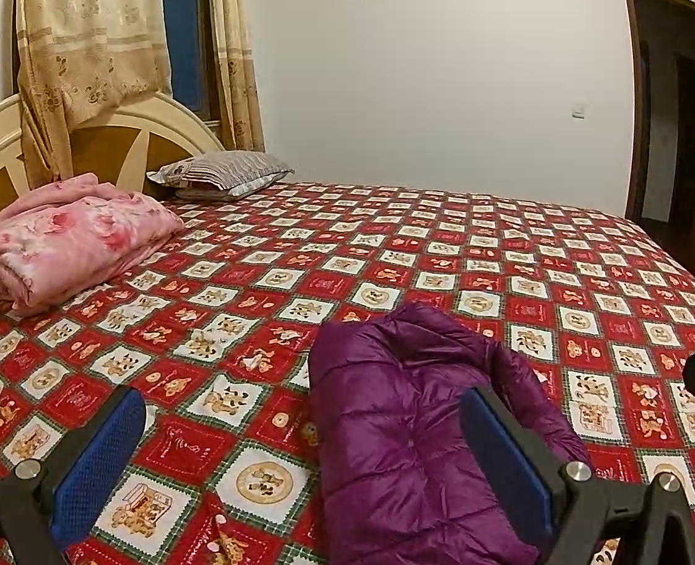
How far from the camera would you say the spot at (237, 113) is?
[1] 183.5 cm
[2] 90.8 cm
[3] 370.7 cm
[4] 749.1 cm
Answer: [1] 183.5 cm
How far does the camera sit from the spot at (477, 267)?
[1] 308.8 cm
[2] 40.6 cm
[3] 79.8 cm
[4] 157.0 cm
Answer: [3] 79.8 cm
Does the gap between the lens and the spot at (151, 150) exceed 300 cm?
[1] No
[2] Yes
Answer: [1] No
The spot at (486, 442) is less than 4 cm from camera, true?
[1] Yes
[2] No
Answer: [2] No
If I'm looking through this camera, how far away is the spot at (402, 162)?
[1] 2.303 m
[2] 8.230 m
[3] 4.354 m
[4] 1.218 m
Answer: [1] 2.303 m
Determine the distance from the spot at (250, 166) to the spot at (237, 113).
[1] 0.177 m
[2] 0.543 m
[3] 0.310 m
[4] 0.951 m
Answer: [2] 0.543 m
